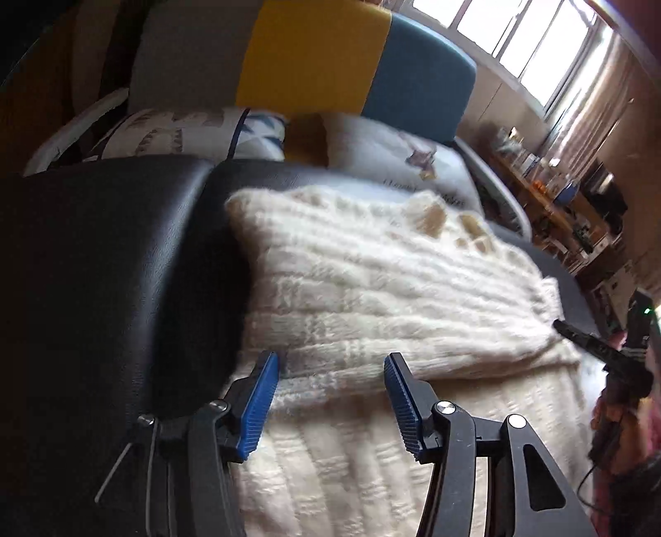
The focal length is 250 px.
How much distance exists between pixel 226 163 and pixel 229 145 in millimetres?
255

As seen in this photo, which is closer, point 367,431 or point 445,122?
point 367,431

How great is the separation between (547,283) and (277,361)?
0.413 meters

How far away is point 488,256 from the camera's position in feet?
0.862

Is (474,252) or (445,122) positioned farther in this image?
(445,122)

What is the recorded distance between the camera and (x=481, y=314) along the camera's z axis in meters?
0.181

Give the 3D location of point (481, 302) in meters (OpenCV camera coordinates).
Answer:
(0.130, 0.012, 0.190)

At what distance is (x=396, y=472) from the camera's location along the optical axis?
10.9 cm

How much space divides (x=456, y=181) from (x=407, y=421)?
75.5 cm

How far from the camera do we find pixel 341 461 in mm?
106

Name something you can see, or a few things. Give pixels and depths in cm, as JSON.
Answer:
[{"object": "cream knit sweater", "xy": [372, 289], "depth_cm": 15.1}, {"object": "triangle-pattern pillow", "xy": [198, 132], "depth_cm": 41.0}]

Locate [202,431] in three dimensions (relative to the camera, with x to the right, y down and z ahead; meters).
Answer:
(-0.039, 0.044, 0.061)

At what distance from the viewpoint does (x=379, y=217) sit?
22.4 cm

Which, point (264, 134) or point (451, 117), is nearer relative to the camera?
point (264, 134)

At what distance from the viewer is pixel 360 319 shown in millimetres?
138

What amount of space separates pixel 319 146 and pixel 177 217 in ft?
1.893

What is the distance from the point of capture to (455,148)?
2.453ft

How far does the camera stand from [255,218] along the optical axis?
5.92 inches
